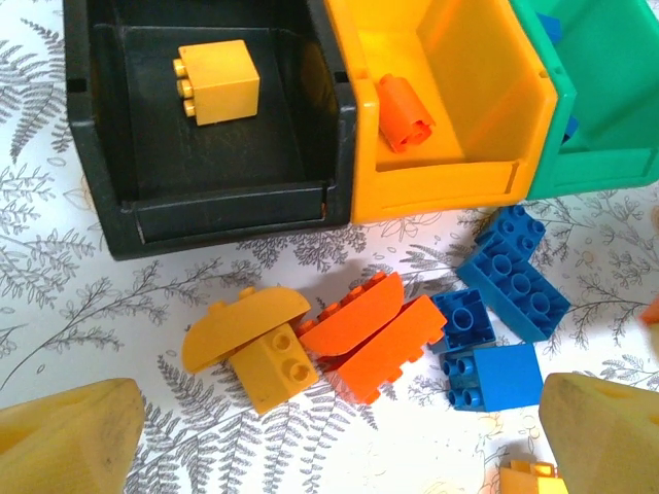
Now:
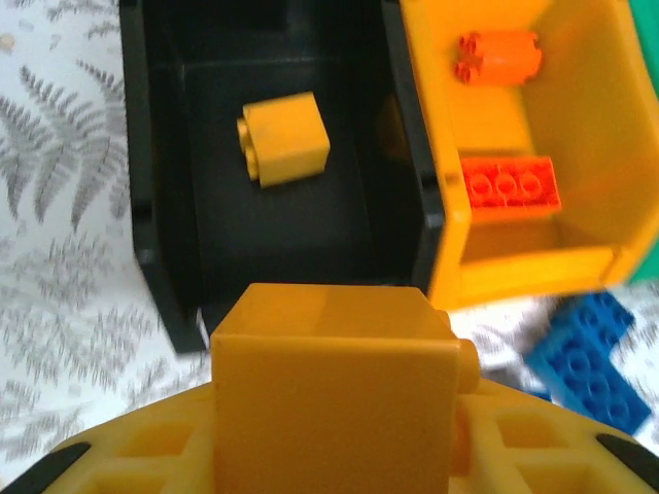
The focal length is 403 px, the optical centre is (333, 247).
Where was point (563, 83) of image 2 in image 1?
[460, 39]
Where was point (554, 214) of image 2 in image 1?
[465, 151]
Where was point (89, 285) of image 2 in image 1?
[27, 212]
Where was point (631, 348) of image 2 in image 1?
[548, 262]
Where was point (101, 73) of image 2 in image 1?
[46, 30]
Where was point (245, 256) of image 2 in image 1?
[188, 184]
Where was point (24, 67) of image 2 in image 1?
out of view
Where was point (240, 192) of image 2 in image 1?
[182, 131]
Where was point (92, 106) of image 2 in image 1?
[36, 57]
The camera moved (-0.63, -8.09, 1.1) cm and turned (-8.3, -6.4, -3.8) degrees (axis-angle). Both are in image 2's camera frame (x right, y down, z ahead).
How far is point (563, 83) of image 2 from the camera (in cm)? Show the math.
In image 1: (460, 39)
Lens distortion: small
Without the rotation = (460, 39) rotated by (8.3, 6.4, 3.8) degrees = (544, -42)
Parallax in y = -42 - 83 = -125 px
Pixels from centre = -42 - 247 = -289 px
Depth = (focal length * move down - pixels from centre * move ahead) / parallax = (403 * (-8.09) - (-289) * 1.1) / (-125) = (-3260.27 - (-317.9)) / (-125) = -2942.37 / (-125) = 23.5 cm
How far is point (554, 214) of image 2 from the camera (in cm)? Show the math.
In image 1: (465, 151)
Lens distortion: small
Without the rotation = (465, 151) rotated by (8.3, 6.4, 3.8) degrees = (533, 92)
Parallax in y = 92 - 214 = -122 px
Pixels from centre = 92 - 247 = -155 px
Depth = (focal length * move down - pixels from centre * move ahead) / parallax = (403 * (-8.09) - (-155) * 1.1) / (-122) = (-3260.27 - (-170.5)) / (-122) = -3089.77 / (-122) = 25.3 cm
